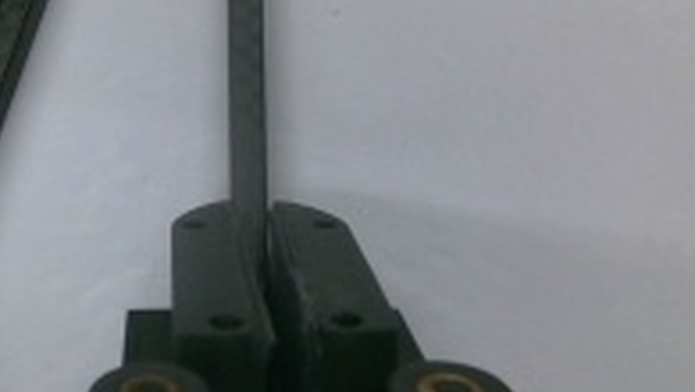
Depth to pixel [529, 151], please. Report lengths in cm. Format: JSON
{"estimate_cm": 12.5}
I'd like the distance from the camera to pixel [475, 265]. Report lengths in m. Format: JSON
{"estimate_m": 0.117}
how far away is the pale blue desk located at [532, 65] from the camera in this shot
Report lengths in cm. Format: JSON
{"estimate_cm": 13.1}
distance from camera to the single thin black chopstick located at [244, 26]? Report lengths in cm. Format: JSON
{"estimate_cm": 12.6}
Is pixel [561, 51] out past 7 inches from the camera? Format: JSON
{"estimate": false}
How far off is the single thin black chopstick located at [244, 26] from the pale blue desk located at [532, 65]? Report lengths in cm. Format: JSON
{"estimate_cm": 4.6}
